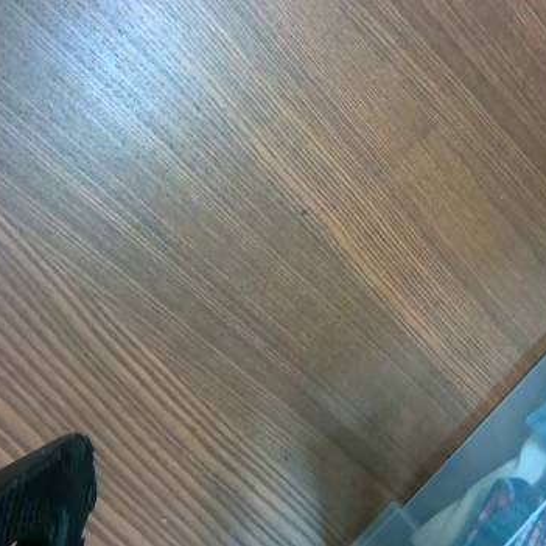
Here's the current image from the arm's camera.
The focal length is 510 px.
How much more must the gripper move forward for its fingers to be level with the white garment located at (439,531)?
approximately 13.6 cm
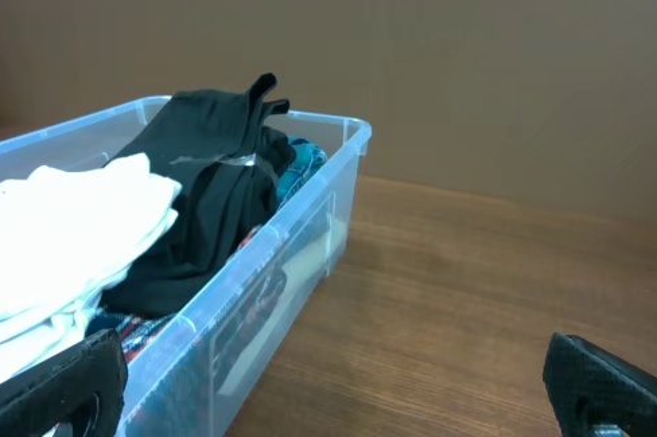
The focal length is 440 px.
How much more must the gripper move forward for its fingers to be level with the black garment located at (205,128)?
approximately 33.3 cm
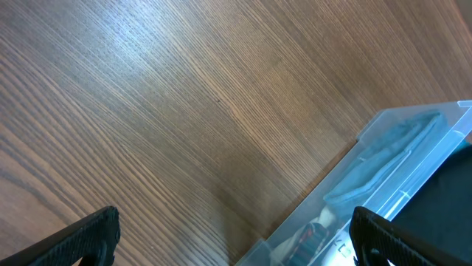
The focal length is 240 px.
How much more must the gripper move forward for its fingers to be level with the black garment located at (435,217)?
approximately 12.3 cm
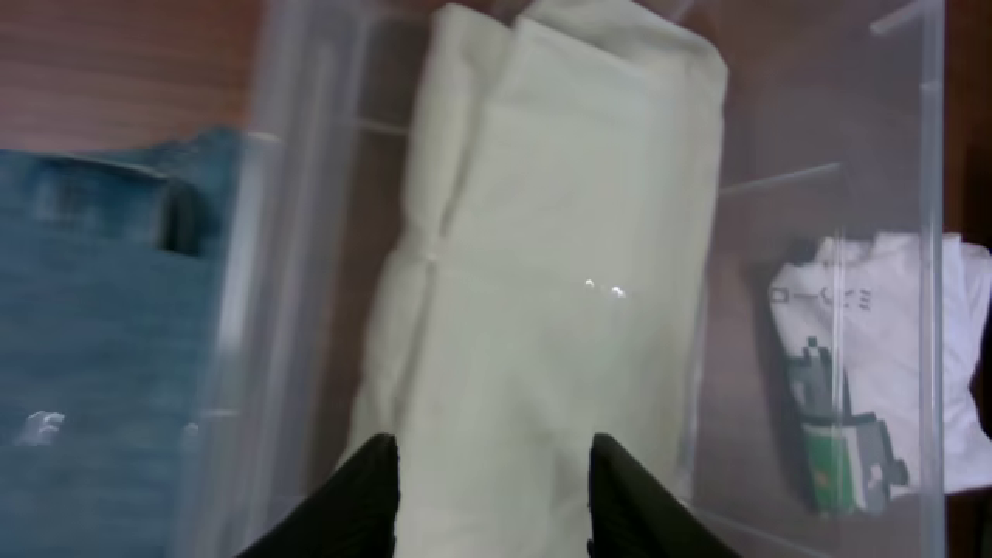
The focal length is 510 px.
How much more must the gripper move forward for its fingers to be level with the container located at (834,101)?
approximately 29.8 cm
